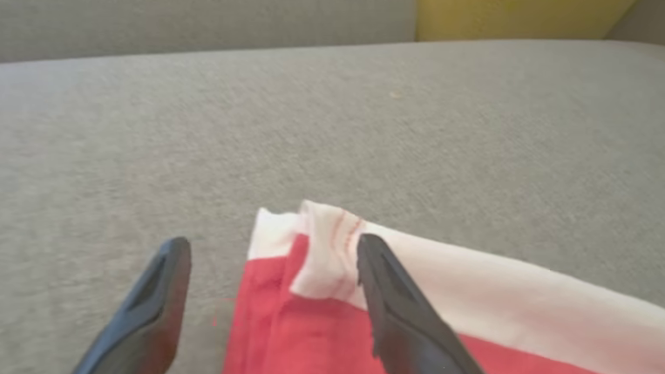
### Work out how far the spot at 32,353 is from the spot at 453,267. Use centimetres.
11.3 centimetres

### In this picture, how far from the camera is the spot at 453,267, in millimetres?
126 millimetres

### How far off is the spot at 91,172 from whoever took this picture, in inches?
5.3 inches

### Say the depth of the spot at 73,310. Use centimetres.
10.1 centimetres

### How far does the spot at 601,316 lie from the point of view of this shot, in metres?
0.127 metres

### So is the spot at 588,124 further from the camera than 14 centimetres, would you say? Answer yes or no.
Yes

